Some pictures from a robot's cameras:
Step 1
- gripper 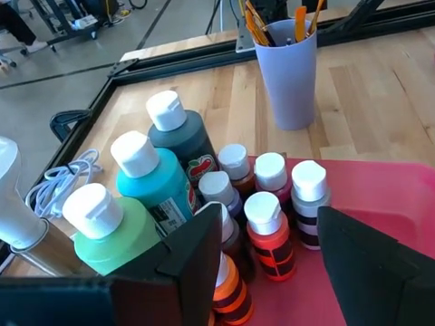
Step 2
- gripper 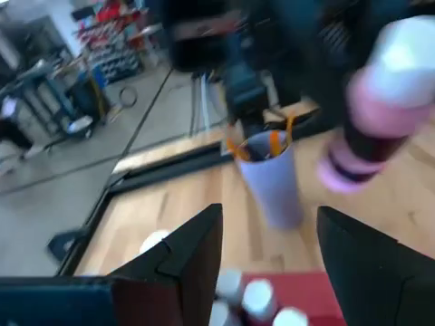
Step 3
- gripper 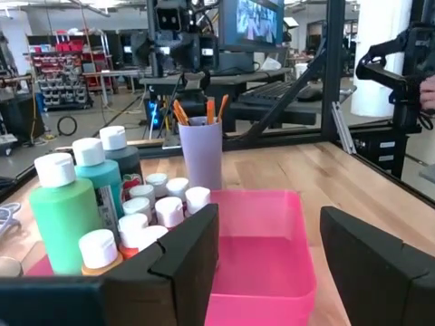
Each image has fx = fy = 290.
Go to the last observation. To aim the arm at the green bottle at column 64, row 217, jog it 15 cm to the left and 6 cm down.
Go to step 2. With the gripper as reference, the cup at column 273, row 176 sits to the right.
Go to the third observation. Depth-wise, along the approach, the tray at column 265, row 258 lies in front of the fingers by 17 cm.
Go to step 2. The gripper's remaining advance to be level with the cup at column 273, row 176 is 25 cm.
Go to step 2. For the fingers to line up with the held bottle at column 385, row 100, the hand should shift 4 cm to the right.
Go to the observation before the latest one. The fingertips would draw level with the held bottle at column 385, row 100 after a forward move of 2 cm.
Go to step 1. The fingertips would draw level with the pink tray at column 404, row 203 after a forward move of 16 cm.
